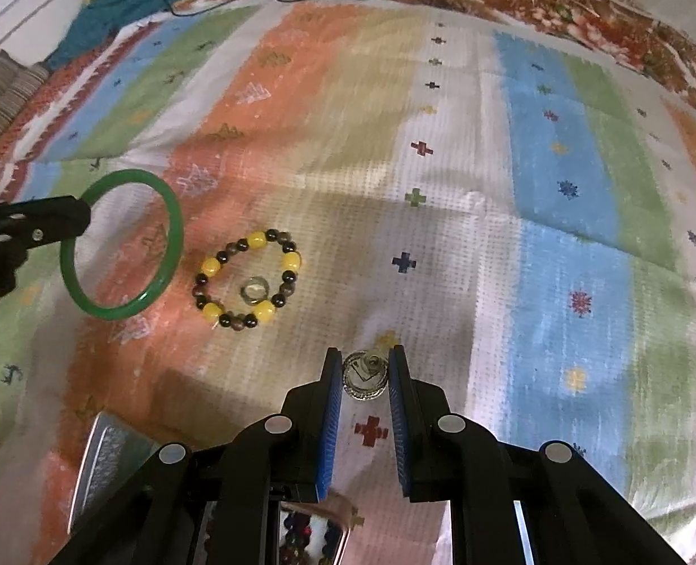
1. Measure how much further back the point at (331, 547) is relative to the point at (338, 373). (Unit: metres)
0.048 m.
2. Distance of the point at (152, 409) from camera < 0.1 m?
No.
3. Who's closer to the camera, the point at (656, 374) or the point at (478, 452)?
The point at (478, 452).
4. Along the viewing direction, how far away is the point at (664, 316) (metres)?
0.211 m.
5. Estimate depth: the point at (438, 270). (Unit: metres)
0.236 m.
